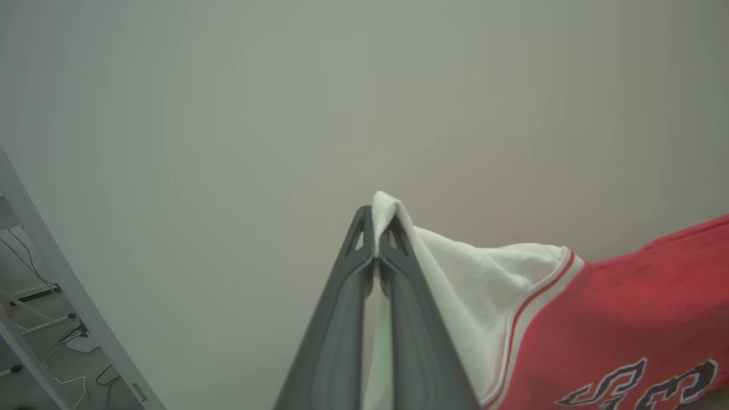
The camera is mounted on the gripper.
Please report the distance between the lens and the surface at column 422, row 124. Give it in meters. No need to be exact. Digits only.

0.33

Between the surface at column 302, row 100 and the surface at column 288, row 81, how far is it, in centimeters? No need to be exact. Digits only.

3

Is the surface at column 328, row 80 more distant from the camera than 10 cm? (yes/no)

yes

